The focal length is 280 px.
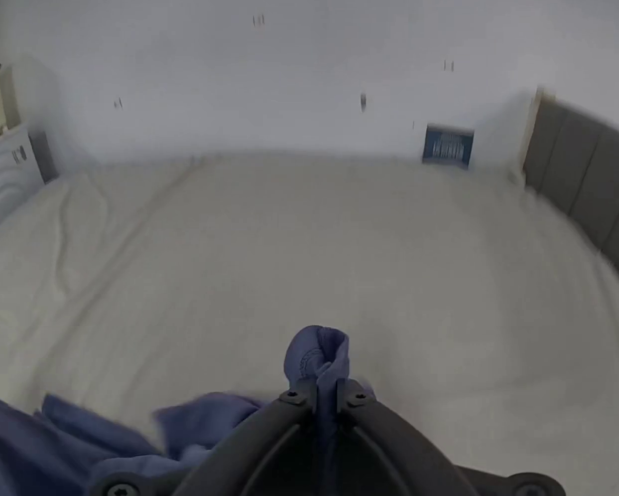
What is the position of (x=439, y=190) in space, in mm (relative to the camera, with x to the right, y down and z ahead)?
(339, -155, 680)

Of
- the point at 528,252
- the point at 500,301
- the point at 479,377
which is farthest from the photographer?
the point at 528,252

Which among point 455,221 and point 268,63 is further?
point 268,63

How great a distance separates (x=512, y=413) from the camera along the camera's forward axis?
9.21 inches

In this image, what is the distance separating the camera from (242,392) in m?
0.292

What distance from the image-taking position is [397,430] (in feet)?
0.225

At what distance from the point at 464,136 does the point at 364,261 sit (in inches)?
28.54

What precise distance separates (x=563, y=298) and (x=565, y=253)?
0.146m

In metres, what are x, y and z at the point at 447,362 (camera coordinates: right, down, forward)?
(0.170, 0.140, 0.303)

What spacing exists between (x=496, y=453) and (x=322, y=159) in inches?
33.43

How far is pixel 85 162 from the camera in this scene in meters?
1.099

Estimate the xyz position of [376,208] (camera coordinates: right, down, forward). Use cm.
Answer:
(14.5, -8.6, 60.0)

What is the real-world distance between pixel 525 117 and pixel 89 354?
132.9cm

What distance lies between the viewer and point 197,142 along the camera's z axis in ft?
3.287

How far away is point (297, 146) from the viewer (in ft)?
3.190

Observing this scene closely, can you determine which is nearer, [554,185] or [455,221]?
[455,221]

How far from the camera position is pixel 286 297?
40.4cm

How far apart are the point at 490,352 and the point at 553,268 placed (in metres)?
0.262

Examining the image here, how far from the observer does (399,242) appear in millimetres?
499

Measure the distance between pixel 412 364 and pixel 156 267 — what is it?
1.450 ft

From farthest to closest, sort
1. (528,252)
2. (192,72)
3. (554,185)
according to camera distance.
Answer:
1. (192,72)
2. (554,185)
3. (528,252)

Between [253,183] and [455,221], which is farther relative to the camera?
[253,183]

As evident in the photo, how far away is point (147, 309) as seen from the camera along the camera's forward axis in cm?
38.6
